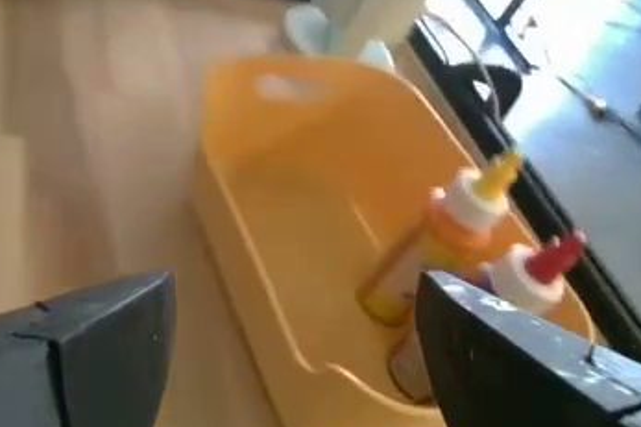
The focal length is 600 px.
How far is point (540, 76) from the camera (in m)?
2.908
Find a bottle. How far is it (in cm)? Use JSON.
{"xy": [440, 244], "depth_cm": 28.0}
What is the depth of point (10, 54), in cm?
37.3
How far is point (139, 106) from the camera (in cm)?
38.5
